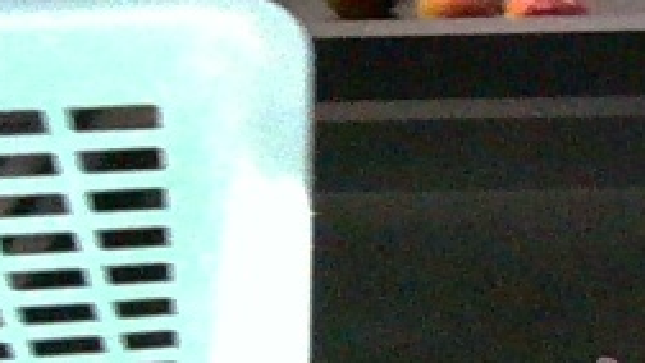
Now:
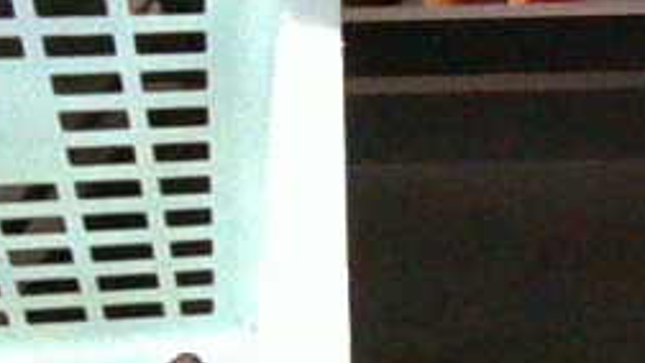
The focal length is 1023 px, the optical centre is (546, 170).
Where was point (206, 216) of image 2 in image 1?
[168, 338]
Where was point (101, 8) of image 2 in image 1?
[37, 126]
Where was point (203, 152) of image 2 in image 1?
[163, 273]
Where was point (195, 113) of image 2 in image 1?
[152, 234]
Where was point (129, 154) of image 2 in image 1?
[79, 278]
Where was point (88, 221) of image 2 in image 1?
[37, 346]
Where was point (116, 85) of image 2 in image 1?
[60, 207]
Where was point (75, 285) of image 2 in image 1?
out of view
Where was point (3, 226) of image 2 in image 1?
out of view
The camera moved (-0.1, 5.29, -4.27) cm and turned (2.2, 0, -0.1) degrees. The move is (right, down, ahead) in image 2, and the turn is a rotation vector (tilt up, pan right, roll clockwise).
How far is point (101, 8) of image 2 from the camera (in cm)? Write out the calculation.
In image 1: (37, 126)
Lens distortion: small
Corrected for the turn = (37, 126) rotated by (-2.2, 0, 0.1) degrees = (38, 164)
Disparity in y = 164 − 8 = 156 px
Pixels from centre = 164 − 170 = -6 px
Depth = (focal length × move down − pixels from centre × move ahead) / disparity = (1023 × 5.29 − (-6) × (-4.27)) / 156 = (5411.67 − 25.62) / 156 = 5386.05 / 156 = 34.5 cm
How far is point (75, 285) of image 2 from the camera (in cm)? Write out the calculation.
In image 1: out of view, so can't triangulate
Depth ≈ 42.1 cm
